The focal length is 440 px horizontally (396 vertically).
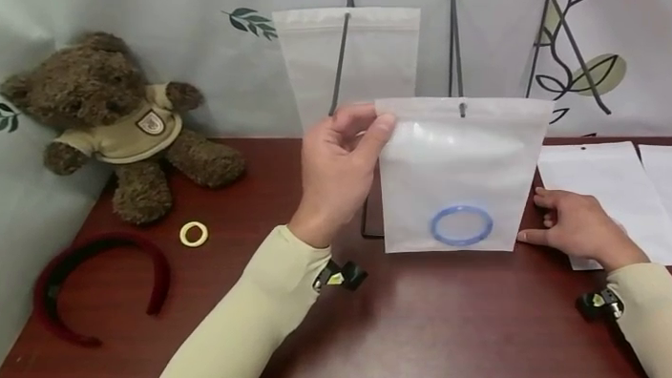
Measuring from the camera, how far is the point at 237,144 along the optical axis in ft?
2.60

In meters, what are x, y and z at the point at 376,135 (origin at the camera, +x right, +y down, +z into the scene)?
(0.038, -0.055, 0.409)

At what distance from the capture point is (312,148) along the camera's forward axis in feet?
1.35

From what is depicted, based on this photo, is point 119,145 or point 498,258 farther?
point 119,145

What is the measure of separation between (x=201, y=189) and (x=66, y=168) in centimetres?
17.0

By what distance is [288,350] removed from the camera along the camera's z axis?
53.9 centimetres

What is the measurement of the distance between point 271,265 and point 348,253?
0.21 m

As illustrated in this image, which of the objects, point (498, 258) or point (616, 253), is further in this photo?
point (498, 258)

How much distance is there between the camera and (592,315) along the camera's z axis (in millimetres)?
497

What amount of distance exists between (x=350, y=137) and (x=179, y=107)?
367 mm

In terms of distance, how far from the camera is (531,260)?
56.5 cm

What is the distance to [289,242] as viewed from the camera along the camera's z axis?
1.327 ft

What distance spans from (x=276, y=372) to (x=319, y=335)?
0.06 metres

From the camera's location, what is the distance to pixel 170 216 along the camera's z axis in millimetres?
702

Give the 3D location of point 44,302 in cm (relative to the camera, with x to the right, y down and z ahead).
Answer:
(-36.1, 15.8, 61.8)

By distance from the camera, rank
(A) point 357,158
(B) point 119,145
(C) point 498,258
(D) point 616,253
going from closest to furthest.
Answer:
(A) point 357,158 → (D) point 616,253 → (C) point 498,258 → (B) point 119,145

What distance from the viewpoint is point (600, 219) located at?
483mm

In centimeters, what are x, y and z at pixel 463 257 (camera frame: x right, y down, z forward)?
(17.5, 10.4, 58.5)

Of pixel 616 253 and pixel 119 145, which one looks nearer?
pixel 616 253

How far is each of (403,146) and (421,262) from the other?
0.23m

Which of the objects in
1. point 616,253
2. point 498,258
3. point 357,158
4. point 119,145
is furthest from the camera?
point 119,145

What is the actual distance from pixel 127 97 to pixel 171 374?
1.255 feet

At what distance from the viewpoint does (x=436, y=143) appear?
42.3 cm
